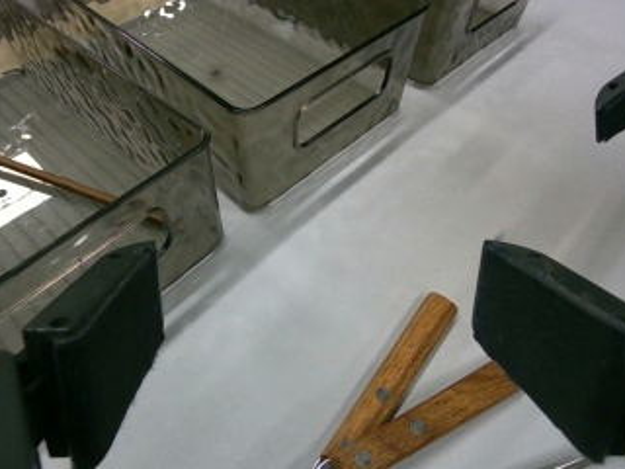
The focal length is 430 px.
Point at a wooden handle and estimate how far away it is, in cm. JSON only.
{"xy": [381, 397], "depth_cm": 18.4}
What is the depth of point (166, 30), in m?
0.381
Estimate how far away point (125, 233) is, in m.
0.177
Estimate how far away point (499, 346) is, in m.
0.086
